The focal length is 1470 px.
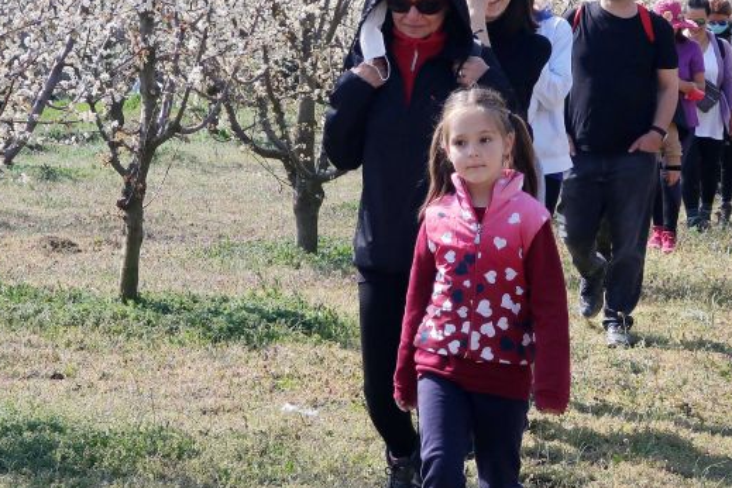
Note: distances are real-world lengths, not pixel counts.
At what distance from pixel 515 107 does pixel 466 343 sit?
109 cm

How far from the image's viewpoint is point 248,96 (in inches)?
423

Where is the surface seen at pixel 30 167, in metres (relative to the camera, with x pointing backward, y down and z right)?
(-16.77, -0.88, -3.81)

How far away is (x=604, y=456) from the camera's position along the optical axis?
591cm

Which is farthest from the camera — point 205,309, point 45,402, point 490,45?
point 205,309

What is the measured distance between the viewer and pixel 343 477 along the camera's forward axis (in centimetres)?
567

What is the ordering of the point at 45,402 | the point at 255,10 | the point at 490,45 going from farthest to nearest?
the point at 255,10, the point at 45,402, the point at 490,45

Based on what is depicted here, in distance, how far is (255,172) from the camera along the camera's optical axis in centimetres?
1810

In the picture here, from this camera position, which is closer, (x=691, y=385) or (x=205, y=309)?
(x=691, y=385)

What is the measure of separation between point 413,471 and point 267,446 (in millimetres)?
1272

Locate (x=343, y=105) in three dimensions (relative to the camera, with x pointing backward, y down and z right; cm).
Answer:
(-466, -44, -7)

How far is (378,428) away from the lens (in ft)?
15.7

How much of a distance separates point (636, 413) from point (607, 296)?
1.44 meters

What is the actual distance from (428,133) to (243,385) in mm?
2801

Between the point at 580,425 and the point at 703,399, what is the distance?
2.74 ft

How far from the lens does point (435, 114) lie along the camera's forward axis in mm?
4616

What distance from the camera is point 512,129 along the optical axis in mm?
4330

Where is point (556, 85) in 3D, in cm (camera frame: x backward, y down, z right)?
(-656, -71, 86)

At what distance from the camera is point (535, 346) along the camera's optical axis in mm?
4199

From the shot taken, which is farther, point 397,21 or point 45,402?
point 45,402

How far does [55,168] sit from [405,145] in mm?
12777

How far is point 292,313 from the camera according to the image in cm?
850

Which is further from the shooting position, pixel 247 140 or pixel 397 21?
pixel 247 140
